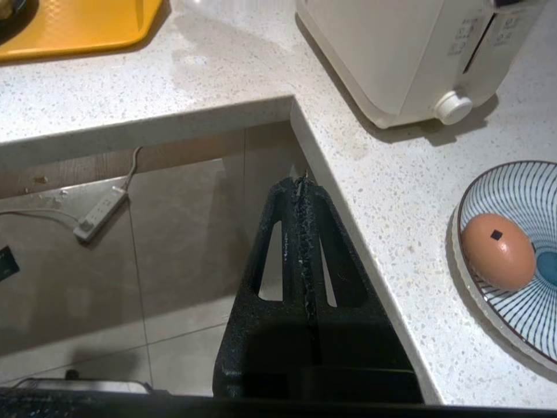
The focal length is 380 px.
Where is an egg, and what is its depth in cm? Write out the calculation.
Pixel: (497, 250)
Opposite edges: (476, 274), (521, 230)
Apparent size = sqrt((521 - 476)**2 + (274 - 230)**2) = 63 px
True size ~ 4.2 cm
Distance from the camera = focal length * true size / apparent size = 380 * 4.2 / 63 = 25.3 cm
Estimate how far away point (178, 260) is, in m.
1.159
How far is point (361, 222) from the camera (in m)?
0.311
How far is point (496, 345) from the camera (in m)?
0.263
